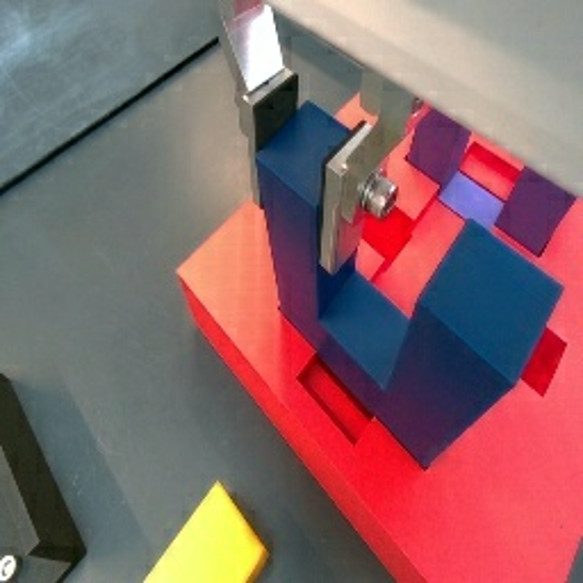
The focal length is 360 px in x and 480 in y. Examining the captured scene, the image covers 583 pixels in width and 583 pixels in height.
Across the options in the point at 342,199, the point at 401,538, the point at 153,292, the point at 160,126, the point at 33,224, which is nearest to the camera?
the point at 342,199

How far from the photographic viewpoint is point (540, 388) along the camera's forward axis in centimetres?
20.1

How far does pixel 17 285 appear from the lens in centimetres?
29.2

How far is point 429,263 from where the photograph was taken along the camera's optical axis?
0.239m

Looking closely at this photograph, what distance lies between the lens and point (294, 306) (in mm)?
194

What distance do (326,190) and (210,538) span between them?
0.473ft

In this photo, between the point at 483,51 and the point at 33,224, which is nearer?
the point at 483,51

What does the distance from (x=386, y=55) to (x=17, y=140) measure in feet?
1.284

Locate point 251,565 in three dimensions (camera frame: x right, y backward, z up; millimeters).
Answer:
(-17, -175, -103)

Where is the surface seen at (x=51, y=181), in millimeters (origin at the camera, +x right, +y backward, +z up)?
(-228, -343, 81)

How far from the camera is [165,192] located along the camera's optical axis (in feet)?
1.090

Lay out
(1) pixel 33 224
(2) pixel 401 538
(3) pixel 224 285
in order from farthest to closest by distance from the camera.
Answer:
(1) pixel 33 224
(3) pixel 224 285
(2) pixel 401 538

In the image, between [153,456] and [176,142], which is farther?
[176,142]

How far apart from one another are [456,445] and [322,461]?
2.71 inches

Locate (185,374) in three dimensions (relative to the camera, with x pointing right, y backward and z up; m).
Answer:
(-0.072, -0.257, -0.045)

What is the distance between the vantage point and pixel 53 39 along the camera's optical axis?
35.1 cm

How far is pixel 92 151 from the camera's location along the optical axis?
0.358 metres

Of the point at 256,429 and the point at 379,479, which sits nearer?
the point at 379,479

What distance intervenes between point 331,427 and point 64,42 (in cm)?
38.6

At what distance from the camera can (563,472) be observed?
172mm

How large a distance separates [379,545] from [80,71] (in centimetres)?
41.5

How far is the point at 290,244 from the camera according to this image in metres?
0.157

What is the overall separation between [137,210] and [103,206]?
34mm
